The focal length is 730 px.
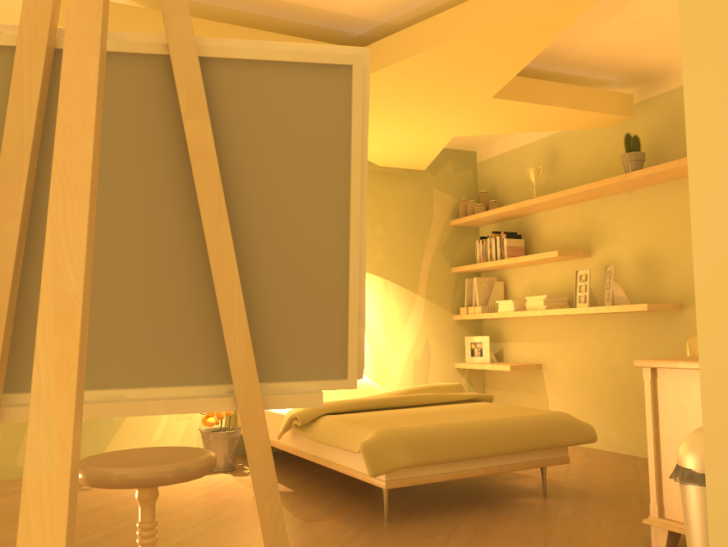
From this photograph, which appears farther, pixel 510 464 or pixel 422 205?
pixel 422 205

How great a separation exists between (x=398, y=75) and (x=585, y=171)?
2.01 metres

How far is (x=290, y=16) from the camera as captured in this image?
3584mm

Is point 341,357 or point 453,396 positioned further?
point 453,396

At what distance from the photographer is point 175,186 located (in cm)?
146

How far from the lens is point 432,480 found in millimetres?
3247

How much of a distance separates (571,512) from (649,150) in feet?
8.07

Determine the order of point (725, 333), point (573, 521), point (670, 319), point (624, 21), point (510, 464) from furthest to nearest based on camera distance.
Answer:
point (670, 319)
point (624, 21)
point (510, 464)
point (573, 521)
point (725, 333)

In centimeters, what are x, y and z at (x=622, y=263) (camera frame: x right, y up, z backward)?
(173, 7, -481)

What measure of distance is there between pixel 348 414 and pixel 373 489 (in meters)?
0.48

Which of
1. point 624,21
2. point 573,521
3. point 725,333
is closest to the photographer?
point 725,333

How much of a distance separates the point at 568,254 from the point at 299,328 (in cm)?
378

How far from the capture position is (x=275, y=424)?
14.5 ft

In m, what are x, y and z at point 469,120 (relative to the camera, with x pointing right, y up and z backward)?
(0.66, 0.96, -4.54)

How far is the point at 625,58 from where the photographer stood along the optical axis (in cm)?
421

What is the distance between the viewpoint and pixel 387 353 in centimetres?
580

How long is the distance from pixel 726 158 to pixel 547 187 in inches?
145

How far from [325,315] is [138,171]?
475mm

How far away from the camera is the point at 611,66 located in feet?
14.2

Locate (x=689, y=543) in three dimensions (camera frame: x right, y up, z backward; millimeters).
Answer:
(994, -823, -2185)

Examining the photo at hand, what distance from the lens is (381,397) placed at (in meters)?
4.02

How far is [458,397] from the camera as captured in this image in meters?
4.23

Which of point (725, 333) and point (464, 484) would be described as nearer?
point (725, 333)
